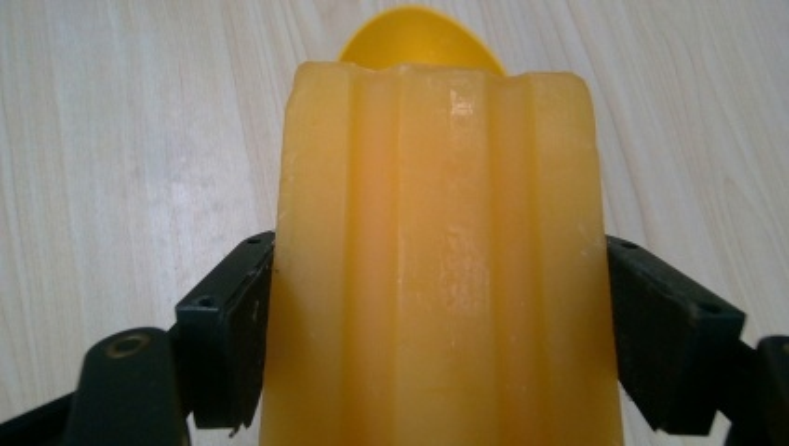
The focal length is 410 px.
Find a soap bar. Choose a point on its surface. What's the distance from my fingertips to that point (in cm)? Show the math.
Where the fingertips would meet: pixel (425, 246), depth ≈ 11.2 cm
Soap bar: pixel (441, 335), depth ≈ 7.3 cm
Forward = object depth - fingertip depth = 7.3 - 11.2 = -3.9 cm
Right of the fingertips ≈ 0.0 cm
Down from the fingertips ≈ 1.4 cm
Straight-line distance = √(forward² + right² + down²) = √((-3.9)² + 0.0² + 1.4²) = 4.1 cm
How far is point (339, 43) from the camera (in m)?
0.21
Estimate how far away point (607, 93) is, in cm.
21.1
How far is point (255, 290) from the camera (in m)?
0.07
